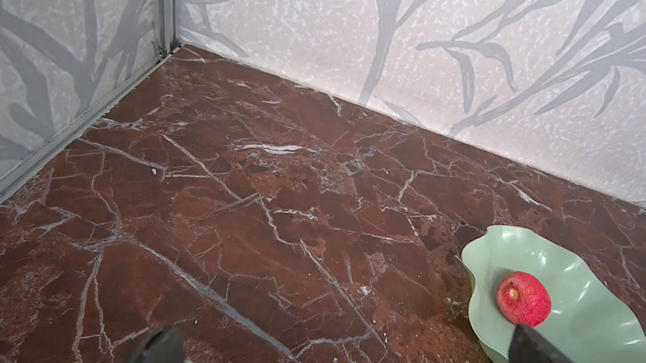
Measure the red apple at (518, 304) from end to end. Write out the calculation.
True size ≈ 5.5 cm
Edge pixels: (506, 317), (541, 283)
Size in the image = sqrt((541 - 506)^2 + (317 - 283)^2) = 49 px
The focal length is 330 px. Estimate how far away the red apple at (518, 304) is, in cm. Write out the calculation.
Distance = focal length * true size / size in the image = 330 * 5.5 / 49 = 37.0 cm
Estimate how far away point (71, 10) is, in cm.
41.3
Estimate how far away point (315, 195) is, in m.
0.448
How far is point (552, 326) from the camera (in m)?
0.411
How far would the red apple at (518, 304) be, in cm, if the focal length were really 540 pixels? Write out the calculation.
Distance = focal length * true size / size in the image = 540 * 5.5 / 49 = 60.6 cm
